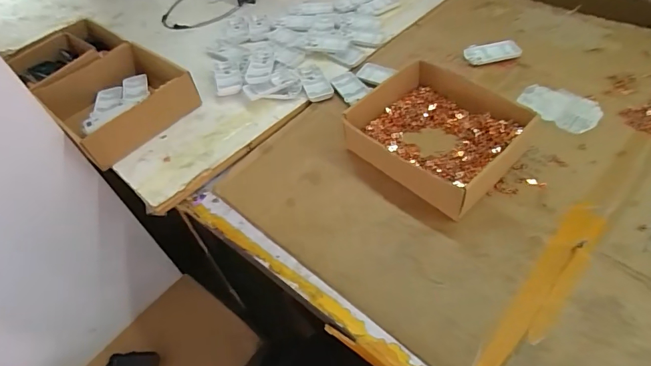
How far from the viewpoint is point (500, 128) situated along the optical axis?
583 mm

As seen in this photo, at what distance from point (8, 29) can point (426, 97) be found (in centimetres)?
101.3

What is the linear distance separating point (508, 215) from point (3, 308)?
0.828 metres

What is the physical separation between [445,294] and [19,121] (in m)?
0.629

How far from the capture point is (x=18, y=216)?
66.1 cm

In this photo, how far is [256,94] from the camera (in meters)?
0.701

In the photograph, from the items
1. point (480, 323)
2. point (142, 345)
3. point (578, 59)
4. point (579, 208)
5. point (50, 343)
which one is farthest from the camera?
point (142, 345)

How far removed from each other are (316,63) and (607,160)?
495 millimetres

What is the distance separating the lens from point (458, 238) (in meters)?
0.525

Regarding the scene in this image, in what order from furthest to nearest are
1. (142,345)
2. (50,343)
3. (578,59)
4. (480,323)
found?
(142,345)
(50,343)
(578,59)
(480,323)

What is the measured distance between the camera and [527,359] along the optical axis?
42.3cm

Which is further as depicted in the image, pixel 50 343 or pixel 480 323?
pixel 50 343

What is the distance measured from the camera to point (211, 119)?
0.711m

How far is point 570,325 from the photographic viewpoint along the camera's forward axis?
0.438m

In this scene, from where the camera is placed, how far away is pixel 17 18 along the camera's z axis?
1.023 metres

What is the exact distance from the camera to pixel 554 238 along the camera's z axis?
1.634 ft

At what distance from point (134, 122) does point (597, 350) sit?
2.269 ft

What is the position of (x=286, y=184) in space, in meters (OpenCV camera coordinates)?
(-0.059, 0.002, 0.624)

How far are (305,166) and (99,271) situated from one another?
499 millimetres

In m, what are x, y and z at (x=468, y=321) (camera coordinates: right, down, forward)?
(0.158, 0.154, 0.456)

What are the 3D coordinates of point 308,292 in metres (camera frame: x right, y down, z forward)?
(-0.021, 0.137, 0.512)

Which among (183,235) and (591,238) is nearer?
(591,238)

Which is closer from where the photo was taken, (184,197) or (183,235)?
(184,197)
